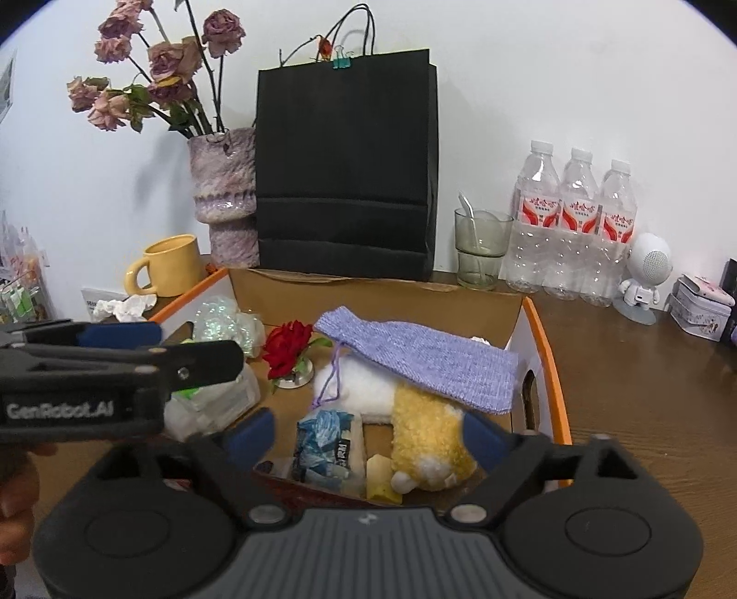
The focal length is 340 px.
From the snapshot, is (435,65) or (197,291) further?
(435,65)

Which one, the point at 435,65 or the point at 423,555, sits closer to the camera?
the point at 423,555

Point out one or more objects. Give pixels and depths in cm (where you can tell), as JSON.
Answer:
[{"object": "tin", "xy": [703, 314]}, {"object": "glass", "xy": [482, 249]}, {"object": "purple knitted pouch", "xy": [424, 360], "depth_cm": 22.5}, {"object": "blue packet", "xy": [323, 445], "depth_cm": 21.0}]

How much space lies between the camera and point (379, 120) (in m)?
0.361

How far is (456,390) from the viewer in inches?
7.60

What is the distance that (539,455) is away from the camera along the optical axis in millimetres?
76

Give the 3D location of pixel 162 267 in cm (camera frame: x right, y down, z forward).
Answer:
(-31.7, -10.0, 45.0)

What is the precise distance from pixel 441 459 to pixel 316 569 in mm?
157

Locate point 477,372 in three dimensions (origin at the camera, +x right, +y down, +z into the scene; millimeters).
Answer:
(70, 26, 215)

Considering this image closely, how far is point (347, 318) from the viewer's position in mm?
249

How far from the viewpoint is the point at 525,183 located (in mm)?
404

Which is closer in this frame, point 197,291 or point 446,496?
point 446,496

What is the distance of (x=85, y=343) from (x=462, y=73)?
0.538m

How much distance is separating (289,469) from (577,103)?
0.569 m

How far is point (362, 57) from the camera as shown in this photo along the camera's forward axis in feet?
1.075

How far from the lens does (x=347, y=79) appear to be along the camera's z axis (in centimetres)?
34.7

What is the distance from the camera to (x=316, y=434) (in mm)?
214

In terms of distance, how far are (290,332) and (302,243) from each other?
0.223 meters
